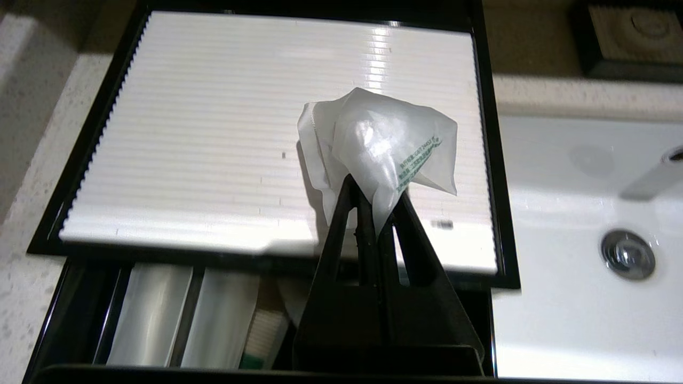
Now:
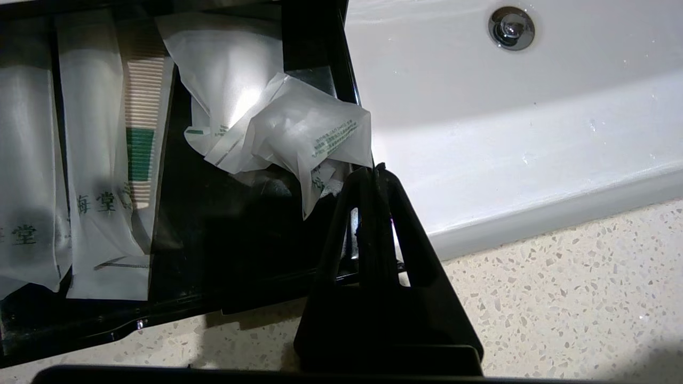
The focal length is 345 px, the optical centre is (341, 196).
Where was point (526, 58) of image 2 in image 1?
[644, 288]
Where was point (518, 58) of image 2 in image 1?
[634, 286]
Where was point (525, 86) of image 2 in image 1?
[642, 321]
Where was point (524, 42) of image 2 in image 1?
[639, 272]
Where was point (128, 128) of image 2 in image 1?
[241, 348]
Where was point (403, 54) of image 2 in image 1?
hidden
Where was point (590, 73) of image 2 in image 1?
out of view
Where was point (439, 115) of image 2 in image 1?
[537, 332]
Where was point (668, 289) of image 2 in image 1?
out of view
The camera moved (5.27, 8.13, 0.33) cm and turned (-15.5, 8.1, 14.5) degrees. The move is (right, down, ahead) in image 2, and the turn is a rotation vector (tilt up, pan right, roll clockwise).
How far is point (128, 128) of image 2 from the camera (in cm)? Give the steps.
In image 1: (241, 348)
Lens distortion: small
Corrected for the turn = (241, 348) rotated by (15.5, -8.1, -14.5) degrees = (226, 276)
Shift in y = 276 - 128 = 148 px
Pixels from centre = 276 - 196 = 80 px
Depth = (focal length * move down - pixels from centre * move ahead) / shift = (345 * 8.13 - 80 * 0.33) / 148 = (2804.85 - 26.4) / 148 = 2778.45 / 148 = 18.8 cm
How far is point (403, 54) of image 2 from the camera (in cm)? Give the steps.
In image 1: hidden, so can't triangulate
Estimated depth ~ 39.1 cm
